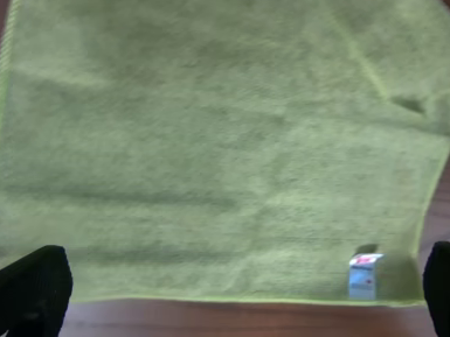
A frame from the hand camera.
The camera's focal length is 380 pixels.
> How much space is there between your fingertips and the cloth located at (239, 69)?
144 millimetres
